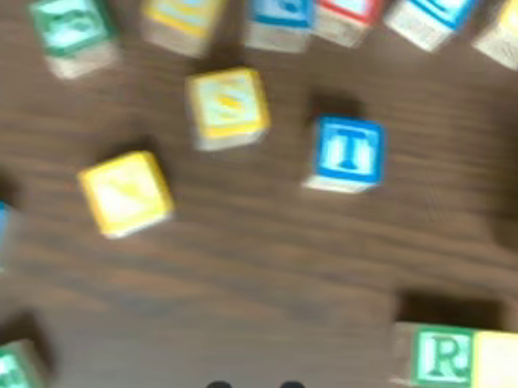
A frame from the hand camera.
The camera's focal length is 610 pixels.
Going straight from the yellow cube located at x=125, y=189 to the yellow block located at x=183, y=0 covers 9.5 cm.
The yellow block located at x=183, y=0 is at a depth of 29.4 cm.
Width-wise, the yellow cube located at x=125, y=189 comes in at 3.5 cm.
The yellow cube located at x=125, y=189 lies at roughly 27.8 cm from the camera.
